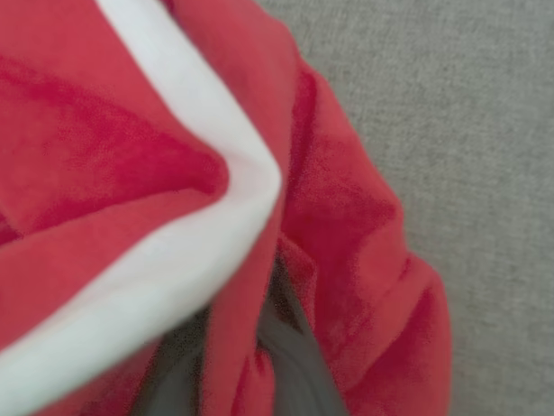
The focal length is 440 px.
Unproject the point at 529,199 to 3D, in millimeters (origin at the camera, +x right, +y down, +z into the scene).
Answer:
(57, -2, 104)

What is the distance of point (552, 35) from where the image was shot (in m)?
0.118

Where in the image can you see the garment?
(60, 182)

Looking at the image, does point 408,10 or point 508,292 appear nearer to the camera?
point 508,292

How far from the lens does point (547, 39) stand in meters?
0.118

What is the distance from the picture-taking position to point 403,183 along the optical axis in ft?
0.349

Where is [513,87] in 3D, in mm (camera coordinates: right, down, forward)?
(57, -29, 113)

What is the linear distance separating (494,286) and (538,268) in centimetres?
1.0

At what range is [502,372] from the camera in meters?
0.092

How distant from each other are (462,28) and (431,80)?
17mm

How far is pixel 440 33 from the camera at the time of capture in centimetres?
11.9

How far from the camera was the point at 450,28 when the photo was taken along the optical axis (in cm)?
12.0

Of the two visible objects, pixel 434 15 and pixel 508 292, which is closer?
pixel 508 292

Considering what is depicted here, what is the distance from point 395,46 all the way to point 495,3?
2.9 cm

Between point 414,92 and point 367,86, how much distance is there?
11mm

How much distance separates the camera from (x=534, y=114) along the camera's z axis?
111 mm

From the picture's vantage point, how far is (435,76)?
115 millimetres
